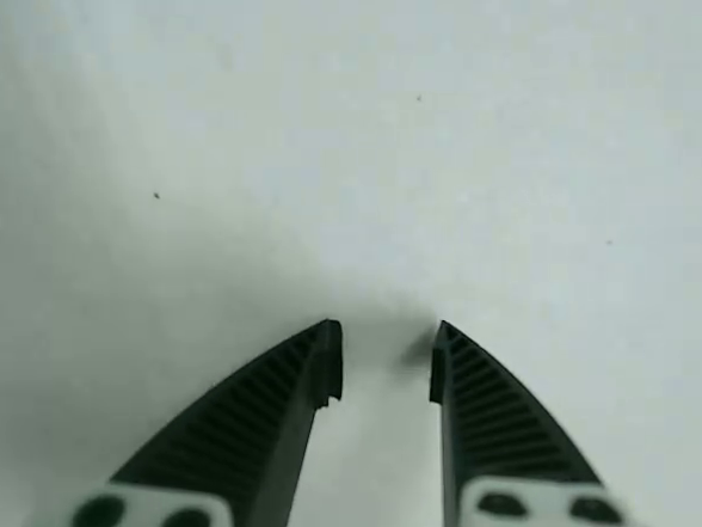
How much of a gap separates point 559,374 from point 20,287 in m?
0.127

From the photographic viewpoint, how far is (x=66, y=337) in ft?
0.393

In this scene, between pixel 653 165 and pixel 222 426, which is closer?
pixel 222 426

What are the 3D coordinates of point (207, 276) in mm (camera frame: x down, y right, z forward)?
(3, -32, 121)

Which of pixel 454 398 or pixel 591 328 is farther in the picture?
pixel 591 328

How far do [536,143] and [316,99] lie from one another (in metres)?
0.051

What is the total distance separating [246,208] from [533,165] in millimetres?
66

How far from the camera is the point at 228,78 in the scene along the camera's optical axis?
11.2cm

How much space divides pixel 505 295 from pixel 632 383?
46 millimetres

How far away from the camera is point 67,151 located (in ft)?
0.364

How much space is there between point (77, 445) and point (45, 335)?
0.027 meters

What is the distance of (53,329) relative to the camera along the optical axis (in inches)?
4.69

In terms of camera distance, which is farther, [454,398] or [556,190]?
[556,190]

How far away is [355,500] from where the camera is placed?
0.458 feet

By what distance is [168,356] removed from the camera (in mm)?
124

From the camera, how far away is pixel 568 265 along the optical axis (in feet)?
0.429

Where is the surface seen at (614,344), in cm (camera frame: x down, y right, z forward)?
(2.1, 6.8, 13.7)

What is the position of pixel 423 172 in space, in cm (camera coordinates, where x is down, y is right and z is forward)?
(-2.1, 1.6, 12.1)

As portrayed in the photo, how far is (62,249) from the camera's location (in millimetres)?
115

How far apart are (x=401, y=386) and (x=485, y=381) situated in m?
0.033

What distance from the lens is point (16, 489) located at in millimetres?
127
